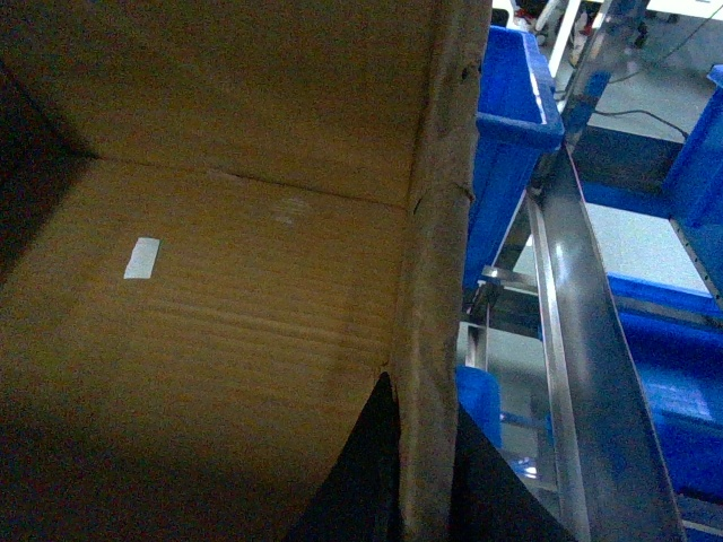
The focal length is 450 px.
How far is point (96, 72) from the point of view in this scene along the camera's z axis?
25.8 centimetres

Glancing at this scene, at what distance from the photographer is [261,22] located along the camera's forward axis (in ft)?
0.678

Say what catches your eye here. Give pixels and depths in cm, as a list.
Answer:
- small white sticker [140, 259]: 28.8 cm

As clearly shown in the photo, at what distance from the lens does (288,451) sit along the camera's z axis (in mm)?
231

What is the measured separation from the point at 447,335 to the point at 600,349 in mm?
361

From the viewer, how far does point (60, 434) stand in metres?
0.233

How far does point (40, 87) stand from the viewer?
28.1 cm

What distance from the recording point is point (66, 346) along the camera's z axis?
0.258 meters

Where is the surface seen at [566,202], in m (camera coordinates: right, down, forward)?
(0.242, -0.094, 0.558)

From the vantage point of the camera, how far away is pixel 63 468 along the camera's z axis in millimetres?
225

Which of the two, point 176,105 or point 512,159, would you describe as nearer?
point 176,105

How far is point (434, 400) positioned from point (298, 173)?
0.834 ft

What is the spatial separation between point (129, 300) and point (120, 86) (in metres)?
0.127

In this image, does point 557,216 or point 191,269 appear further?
point 557,216

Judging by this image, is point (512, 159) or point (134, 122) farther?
point (512, 159)

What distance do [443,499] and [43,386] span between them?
0.859ft

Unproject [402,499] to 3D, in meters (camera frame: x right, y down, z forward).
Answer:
(0.005, 0.032, 0.065)

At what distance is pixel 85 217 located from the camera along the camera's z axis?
0.304m
